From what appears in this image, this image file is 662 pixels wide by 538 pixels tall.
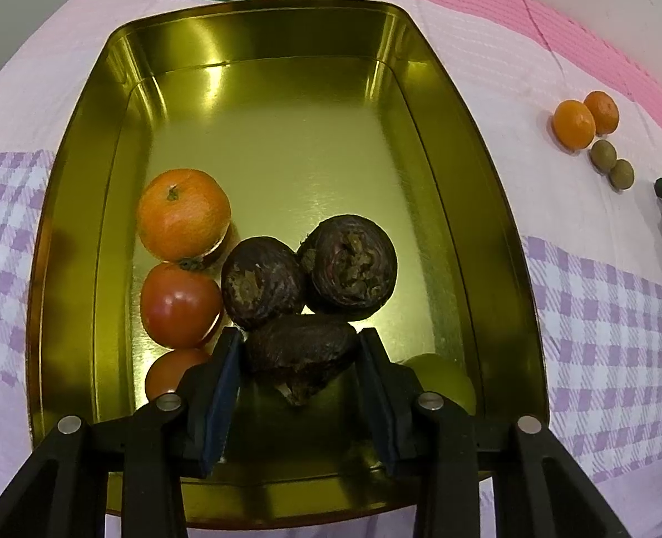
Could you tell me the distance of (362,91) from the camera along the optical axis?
0.188 meters

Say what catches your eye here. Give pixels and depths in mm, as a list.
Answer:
- green fruit [446, 378]: 111 mm
- gold tin tray [80, 216]: 121 mm

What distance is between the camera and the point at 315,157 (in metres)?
0.169

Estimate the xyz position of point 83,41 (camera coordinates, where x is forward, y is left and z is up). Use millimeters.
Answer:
(193, 214, 200)

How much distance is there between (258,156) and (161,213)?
66 mm

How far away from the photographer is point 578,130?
0.183m

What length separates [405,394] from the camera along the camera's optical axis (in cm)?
8.4

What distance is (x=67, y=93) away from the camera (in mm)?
171

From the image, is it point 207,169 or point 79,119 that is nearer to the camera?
point 79,119

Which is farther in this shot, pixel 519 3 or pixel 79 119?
pixel 519 3

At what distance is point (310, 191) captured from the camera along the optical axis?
16.2 cm

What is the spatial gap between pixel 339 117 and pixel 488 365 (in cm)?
14.9

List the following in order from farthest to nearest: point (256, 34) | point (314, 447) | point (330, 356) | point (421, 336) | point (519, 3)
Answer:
point (519, 3) > point (256, 34) > point (421, 336) > point (314, 447) > point (330, 356)

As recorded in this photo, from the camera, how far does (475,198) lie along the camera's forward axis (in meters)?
0.136

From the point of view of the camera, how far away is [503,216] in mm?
117

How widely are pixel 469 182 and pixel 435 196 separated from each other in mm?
33

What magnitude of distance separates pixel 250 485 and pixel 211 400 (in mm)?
69

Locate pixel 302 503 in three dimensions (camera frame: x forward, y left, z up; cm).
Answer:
(11.2, 0.9, -9.3)
